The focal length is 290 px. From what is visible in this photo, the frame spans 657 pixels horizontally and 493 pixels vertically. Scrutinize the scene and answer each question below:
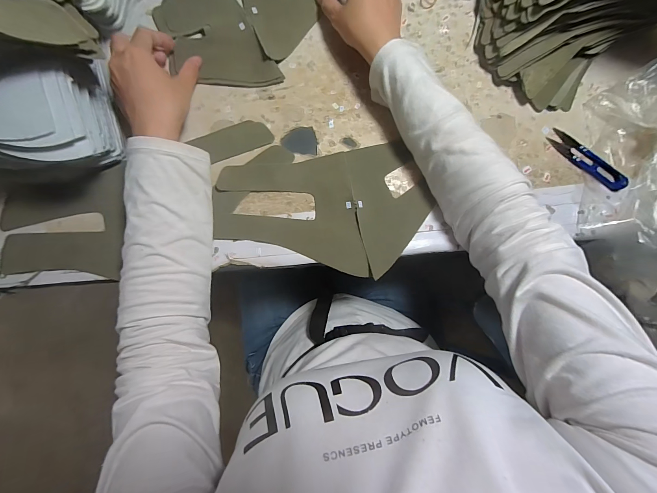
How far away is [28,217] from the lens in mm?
336

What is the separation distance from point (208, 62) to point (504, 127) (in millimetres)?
362

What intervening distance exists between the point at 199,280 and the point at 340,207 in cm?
17.4

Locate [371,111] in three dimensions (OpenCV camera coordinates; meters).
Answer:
(0.052, -0.163, 0.352)

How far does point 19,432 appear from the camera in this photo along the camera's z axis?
1216 millimetres

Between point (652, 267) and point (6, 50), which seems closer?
point (6, 50)

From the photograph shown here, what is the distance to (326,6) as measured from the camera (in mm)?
328

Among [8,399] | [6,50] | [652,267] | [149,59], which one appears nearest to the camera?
[6,50]

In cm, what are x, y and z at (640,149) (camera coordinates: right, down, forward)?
(36.9, -11.5, 34.6)

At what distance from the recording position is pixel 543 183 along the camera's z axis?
1.147 ft

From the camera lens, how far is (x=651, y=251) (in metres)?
0.317

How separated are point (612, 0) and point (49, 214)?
0.640m

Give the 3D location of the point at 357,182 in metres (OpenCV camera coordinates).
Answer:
(0.033, -0.073, 0.336)

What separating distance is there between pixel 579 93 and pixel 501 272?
277 mm

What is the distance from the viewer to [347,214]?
0.338 metres

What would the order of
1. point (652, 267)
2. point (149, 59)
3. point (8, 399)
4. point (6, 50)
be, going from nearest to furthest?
point (6, 50)
point (149, 59)
point (652, 267)
point (8, 399)

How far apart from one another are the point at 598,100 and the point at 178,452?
0.561 metres

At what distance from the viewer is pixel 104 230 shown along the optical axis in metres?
0.336

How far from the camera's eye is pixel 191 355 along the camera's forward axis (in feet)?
0.965

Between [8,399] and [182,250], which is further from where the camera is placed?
[8,399]

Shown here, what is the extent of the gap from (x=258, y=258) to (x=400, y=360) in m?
0.189

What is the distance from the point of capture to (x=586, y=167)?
0.345 m

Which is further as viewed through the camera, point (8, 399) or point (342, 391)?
point (8, 399)
